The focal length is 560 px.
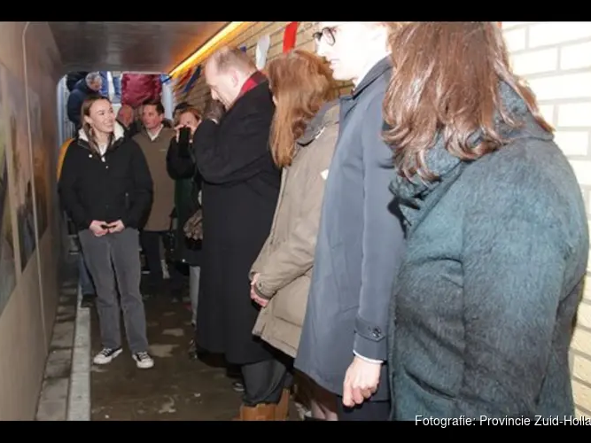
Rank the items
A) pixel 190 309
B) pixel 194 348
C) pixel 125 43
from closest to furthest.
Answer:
pixel 194 348, pixel 190 309, pixel 125 43

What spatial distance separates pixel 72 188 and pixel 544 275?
3.42 metres

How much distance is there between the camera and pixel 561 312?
49.6 inches

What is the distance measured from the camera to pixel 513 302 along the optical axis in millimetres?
1100

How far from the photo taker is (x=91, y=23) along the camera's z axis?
278 inches

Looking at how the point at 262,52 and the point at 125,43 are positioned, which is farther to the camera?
the point at 125,43

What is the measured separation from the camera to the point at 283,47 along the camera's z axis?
165 inches

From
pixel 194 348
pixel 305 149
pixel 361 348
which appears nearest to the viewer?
pixel 361 348

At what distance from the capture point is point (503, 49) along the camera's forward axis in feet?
4.10

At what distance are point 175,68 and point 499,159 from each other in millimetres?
10534

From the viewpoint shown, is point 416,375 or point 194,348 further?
point 194,348

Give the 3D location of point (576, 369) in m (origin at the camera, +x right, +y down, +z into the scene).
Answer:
(0.90, 0.48, 1.81)

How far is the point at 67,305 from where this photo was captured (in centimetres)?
557

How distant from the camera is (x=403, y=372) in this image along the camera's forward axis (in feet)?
4.62

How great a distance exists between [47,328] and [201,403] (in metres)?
1.64

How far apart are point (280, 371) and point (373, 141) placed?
1618mm

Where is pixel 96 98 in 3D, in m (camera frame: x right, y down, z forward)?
(-1.32, -0.82, 3.72)

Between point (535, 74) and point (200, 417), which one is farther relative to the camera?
point (200, 417)

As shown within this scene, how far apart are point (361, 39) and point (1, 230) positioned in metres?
1.85

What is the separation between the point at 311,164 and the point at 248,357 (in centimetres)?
112

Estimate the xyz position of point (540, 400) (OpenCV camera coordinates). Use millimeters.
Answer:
(566, 415, 1309)

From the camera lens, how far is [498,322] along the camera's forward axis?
1.12 meters

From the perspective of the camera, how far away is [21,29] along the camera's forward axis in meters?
3.98
